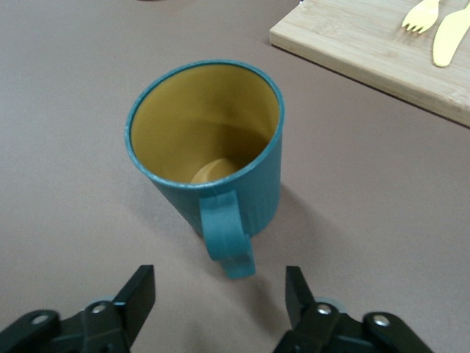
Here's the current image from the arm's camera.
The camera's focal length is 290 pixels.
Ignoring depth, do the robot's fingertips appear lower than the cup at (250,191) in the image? Yes
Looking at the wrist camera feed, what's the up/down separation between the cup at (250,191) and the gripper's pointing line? Up by 5.8 centimetres
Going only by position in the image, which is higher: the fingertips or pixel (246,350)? The fingertips
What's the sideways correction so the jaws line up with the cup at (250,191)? Right by 1.7 centimetres
